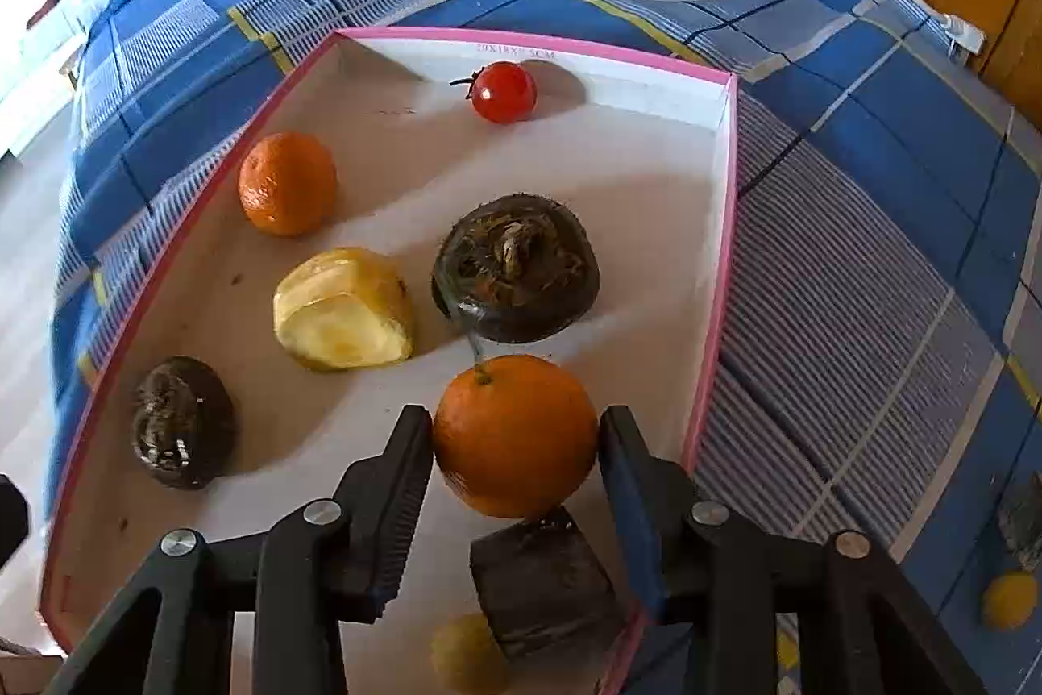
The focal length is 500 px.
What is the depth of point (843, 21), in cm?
23.2
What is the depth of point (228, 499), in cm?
13.7
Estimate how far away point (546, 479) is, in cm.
10.5
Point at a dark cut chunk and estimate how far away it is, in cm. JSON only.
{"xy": [545, 590], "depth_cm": 9.1}
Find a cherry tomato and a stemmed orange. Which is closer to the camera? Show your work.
Cherry tomato: pixel (501, 93), depth: about 18.5 cm
Stemmed orange: pixel (514, 433), depth: about 10.4 cm
Depths: 10.4 < 18.5
Closer to the camera: stemmed orange
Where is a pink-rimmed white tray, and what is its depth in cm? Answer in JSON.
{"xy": [728, 173], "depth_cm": 14.5}
